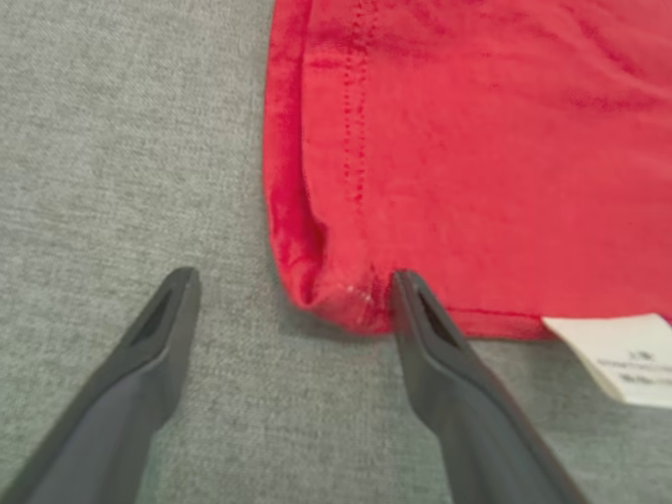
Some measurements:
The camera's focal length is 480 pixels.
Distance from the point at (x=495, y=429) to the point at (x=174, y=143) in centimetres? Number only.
9.0
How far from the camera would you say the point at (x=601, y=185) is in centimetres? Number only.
13.7
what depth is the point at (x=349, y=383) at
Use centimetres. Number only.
9.9
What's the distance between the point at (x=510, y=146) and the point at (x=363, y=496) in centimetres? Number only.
9.6
